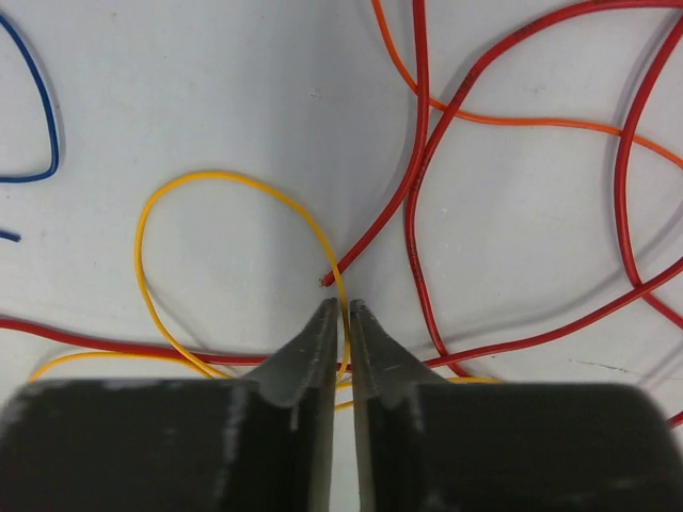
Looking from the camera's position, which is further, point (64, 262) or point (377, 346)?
point (64, 262)

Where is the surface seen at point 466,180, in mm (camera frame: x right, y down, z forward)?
(38, -25, 132)

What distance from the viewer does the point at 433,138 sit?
0.407 ft

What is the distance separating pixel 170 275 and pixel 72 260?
0.110 feet

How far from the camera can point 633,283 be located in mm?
143

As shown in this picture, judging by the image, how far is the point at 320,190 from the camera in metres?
0.133

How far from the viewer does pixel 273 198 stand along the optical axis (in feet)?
0.439

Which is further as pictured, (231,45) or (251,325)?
(251,325)

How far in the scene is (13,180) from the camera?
0.426 feet

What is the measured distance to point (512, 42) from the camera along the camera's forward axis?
114mm

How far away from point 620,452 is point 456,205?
0.110m

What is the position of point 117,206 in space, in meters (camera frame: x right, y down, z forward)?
(-0.074, -0.017, 0.134)

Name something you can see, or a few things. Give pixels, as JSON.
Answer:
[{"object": "orange cable", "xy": [512, 121]}, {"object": "red cable", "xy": [416, 159]}, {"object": "blue cable", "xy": [52, 130]}, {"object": "yellow cable", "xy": [213, 176]}]

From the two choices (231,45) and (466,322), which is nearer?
(231,45)

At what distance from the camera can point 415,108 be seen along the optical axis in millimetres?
123

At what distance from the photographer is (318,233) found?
0.138m

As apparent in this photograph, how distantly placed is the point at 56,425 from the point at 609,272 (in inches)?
6.41

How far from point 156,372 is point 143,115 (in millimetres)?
97
